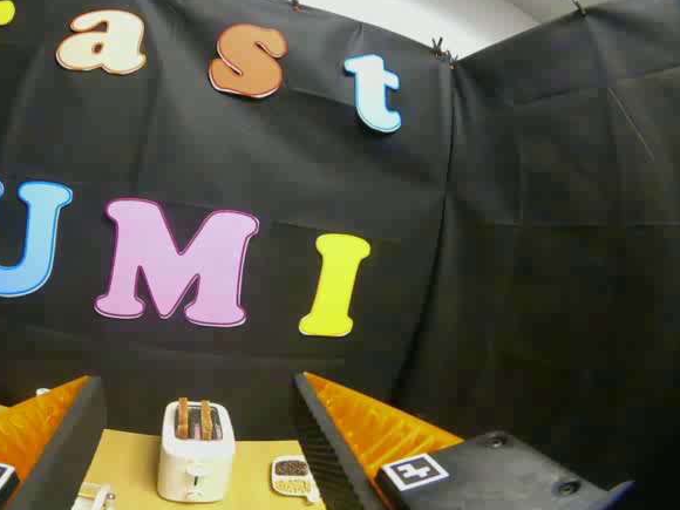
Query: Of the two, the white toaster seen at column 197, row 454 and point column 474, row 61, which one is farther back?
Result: point column 474, row 61
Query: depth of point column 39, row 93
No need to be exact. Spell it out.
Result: twenty-four inches
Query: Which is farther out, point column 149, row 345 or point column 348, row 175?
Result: point column 348, row 175
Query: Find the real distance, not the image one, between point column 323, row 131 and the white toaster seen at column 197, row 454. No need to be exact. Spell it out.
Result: thirty-four inches
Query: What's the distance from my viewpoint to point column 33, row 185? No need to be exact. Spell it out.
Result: twenty-four inches
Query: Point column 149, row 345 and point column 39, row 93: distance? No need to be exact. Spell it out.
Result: twenty-nine inches
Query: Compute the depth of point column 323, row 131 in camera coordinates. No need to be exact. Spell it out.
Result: thirty-seven inches
